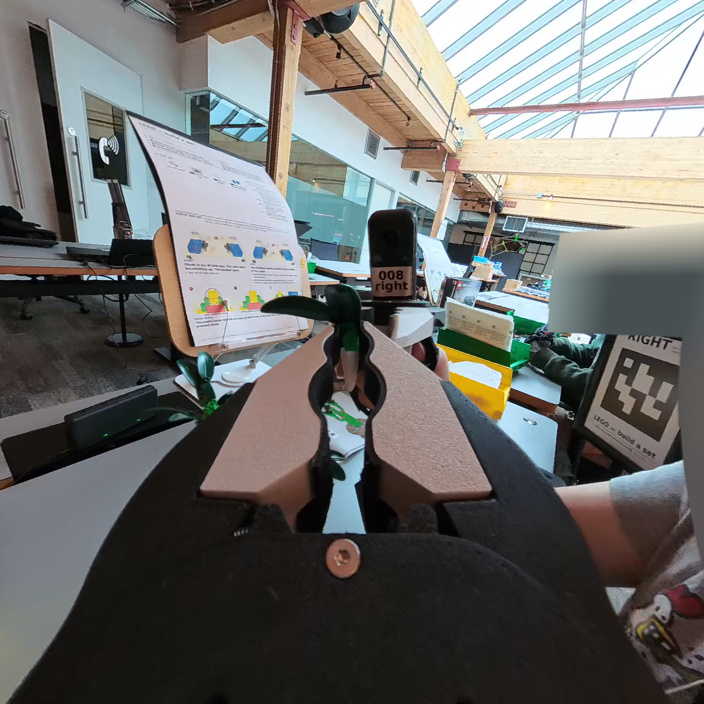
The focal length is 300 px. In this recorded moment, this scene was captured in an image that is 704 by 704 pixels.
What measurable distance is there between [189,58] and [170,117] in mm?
673

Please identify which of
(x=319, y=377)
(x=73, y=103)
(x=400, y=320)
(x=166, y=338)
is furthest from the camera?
(x=73, y=103)

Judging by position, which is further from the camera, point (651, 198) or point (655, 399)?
point (651, 198)

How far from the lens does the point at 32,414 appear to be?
1.633 feet

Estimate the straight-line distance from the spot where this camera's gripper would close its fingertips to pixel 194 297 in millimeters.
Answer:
477

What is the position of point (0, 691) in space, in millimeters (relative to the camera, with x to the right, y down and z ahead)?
(-270, 261, 227)

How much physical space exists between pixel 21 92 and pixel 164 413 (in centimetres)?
441.1

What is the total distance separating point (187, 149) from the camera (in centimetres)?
57.0

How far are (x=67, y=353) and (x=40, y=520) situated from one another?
92.28 inches

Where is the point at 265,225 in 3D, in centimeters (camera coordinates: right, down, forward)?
(-18.8, -27.5, 64.3)

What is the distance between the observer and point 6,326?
224.6 cm

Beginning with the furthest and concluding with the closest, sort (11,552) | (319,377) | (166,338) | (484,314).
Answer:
(166,338), (484,314), (11,552), (319,377)

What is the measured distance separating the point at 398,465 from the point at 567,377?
1.251 m

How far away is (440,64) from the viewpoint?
471.6cm

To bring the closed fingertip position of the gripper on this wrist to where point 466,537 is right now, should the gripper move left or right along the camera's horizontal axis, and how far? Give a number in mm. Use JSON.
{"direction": "right", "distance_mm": 22}

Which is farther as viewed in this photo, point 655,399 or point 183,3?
point 183,3

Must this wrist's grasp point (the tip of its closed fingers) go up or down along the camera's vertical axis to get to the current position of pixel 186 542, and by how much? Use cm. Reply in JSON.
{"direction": "down", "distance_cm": 5.0}

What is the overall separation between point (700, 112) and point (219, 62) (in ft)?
23.288

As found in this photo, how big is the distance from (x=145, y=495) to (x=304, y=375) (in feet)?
0.166

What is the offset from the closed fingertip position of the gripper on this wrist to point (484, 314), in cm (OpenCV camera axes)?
(45.2, -11.2, 85.1)

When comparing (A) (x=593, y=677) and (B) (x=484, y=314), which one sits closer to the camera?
(A) (x=593, y=677)

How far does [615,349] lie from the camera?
690mm

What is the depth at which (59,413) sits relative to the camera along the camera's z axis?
51.2 cm

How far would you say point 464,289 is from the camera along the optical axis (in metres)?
1.535

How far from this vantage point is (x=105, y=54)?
3058 mm

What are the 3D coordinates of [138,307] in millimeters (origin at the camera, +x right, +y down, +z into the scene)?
(-2297, -479, 3176)

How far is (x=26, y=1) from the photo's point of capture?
265.1 centimetres
